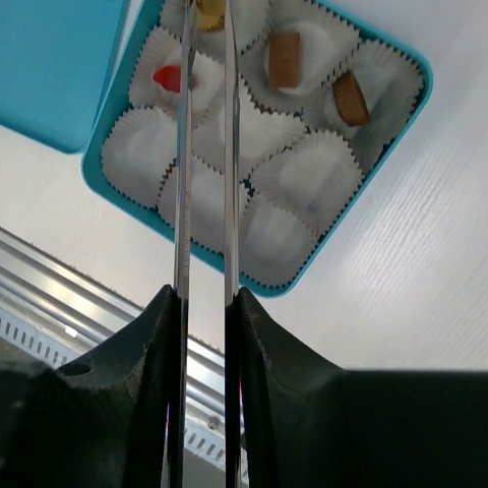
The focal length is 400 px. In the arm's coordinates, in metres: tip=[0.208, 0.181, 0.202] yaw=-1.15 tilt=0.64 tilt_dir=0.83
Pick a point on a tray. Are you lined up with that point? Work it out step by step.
Tray: at (116, 99)
Where the gripper would land if it went straight down: (272, 208)
Error right in the picture: about -0.118 m
Error up in the picture: about 0.078 m
Picture right, in the arm's axes = (cos(yaw), sin(yaw)) = (cos(-1.15), sin(-1.15)) = (0.408, -0.913)
Picture up, in the arm's axes = (-sin(yaw), cos(yaw)) = (0.913, 0.408)
Move = error right * picture right + error up * picture up = -0.118 * (0.408, -0.913) + 0.078 * (0.913, 0.408) = (0.023, 0.140) m
Target = tip + move = (0.208, 0.181) + (0.023, 0.140) = (0.231, 0.321) m
Distance to move = sqrt(0.023^2 + 0.140^2) = 0.142 m
Lined up (within 0.02 m)? 0.142 >= 0.02, so no
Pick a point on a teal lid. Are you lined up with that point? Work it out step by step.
Teal lid: at (25, 63)
Where the gripper would land if it went straight down: (272, 208)
Error right in the picture: about -0.226 m
Error up in the picture: about 0.112 m
Picture right, in the arm's axes = (cos(yaw), sin(yaw)) = (cos(-1.15), sin(-1.15)) = (0.408, -0.913)
Picture up, in the arm's axes = (-sin(yaw), cos(yaw)) = (0.913, 0.408)
Move = error right * picture right + error up * picture up = -0.226 * (0.408, -0.913) + 0.112 * (0.913, 0.408) = (0.010, 0.252) m
Target = tip + move = (0.208, 0.181) + (0.010, 0.252) = (0.218, 0.433) m
Distance to move = sqrt(0.010^2 + 0.252^2) = 0.252 m
Lined up (within 0.02 m)? 0.252 >= 0.02, so no
